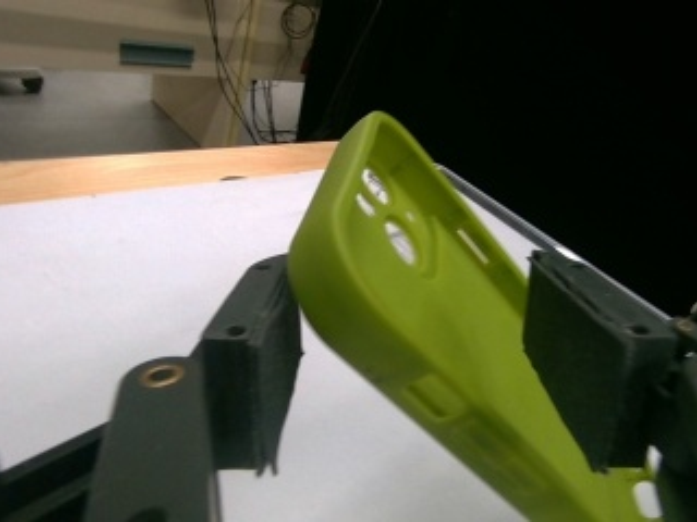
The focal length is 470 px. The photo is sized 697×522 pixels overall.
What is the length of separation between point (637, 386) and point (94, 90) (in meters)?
2.246

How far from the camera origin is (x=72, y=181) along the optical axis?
413 millimetres

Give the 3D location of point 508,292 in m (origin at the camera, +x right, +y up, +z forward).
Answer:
(0.054, -0.010, 0.155)

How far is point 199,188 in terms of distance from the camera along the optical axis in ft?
1.393

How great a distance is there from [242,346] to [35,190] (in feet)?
1.315

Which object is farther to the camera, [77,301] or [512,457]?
[77,301]

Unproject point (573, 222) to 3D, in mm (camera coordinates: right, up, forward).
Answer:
(524, 89, 1072)

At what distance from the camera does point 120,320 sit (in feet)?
0.934

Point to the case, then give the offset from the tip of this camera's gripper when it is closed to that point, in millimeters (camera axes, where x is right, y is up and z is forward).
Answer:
(428, 316), offset (5, -6, -2)

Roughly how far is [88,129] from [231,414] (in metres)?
1.892

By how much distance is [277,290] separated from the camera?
87mm

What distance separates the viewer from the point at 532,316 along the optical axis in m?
0.097

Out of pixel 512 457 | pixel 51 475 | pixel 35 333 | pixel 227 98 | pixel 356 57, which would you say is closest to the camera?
pixel 51 475

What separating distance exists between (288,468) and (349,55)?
133.6 centimetres

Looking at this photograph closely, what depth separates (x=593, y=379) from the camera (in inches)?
3.01

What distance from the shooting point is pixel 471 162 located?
4.073 feet

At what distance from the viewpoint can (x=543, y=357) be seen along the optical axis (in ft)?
0.305

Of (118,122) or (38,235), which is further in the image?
(118,122)
